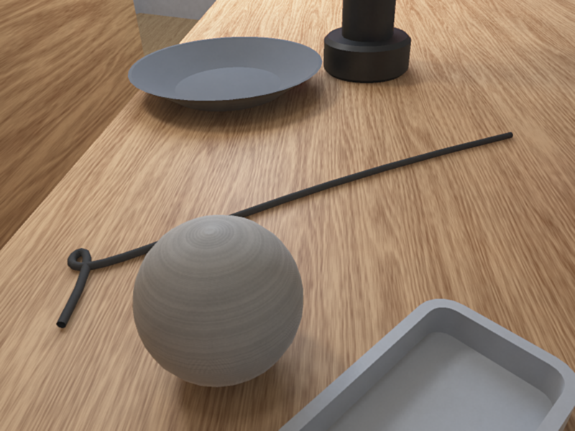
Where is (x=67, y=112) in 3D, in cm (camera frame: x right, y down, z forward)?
(-36.3, -17.0, 82.1)

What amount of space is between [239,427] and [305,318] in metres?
0.061

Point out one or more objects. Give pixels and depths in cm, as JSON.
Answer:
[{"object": "ball", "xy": [218, 300], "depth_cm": 16.6}]

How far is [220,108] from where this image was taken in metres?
0.424

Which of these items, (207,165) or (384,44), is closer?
(207,165)

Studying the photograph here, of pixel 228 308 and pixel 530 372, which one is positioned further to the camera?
pixel 530 372

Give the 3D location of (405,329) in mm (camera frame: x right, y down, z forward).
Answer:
(48, 46, 202)

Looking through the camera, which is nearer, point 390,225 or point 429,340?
point 429,340

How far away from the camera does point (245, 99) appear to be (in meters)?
0.401

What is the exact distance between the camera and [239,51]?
0.528 m

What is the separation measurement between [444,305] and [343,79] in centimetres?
32.0

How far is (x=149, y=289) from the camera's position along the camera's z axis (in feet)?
0.572

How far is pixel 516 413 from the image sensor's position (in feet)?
0.612

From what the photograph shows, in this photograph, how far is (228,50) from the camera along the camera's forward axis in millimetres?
529

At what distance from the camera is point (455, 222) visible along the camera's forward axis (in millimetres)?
291

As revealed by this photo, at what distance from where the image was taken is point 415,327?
0.674 ft

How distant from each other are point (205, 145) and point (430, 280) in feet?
0.680

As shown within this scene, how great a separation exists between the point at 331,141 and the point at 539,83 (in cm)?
22.6
